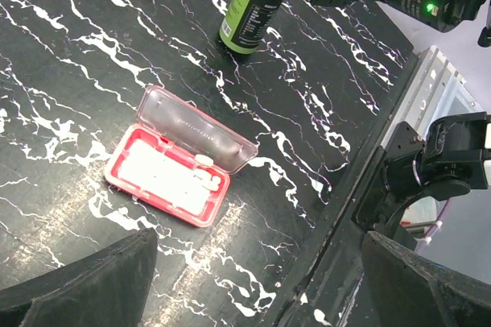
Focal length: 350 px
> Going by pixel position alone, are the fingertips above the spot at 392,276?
yes
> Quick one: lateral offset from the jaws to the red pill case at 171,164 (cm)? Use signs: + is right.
-9
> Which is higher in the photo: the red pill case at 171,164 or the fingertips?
the red pill case at 171,164
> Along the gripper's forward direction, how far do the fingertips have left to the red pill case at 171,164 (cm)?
17
